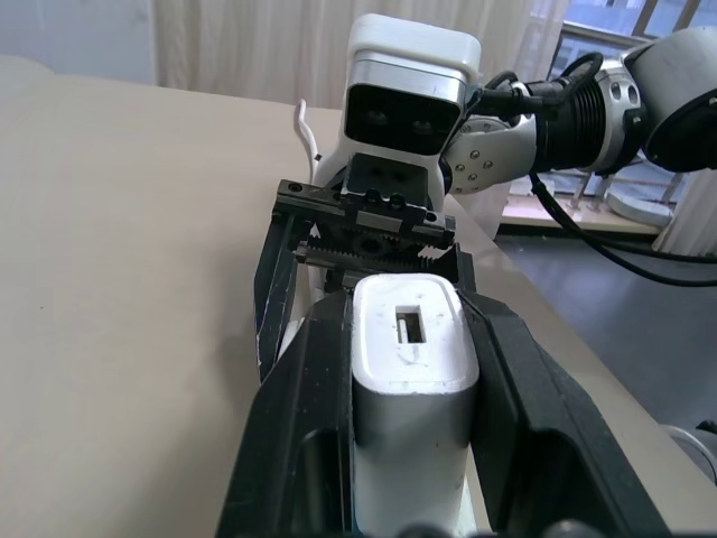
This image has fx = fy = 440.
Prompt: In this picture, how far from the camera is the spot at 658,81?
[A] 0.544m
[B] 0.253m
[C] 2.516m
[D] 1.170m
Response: [B] 0.253m

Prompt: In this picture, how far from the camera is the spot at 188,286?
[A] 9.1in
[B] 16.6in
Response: [A] 9.1in

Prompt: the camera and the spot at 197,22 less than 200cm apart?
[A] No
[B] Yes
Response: [B] Yes

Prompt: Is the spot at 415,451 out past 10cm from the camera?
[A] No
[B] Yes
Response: [A] No

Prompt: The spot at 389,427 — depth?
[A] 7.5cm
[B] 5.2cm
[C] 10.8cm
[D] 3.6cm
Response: [A] 7.5cm

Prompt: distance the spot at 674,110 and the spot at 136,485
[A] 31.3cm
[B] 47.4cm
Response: [A] 31.3cm

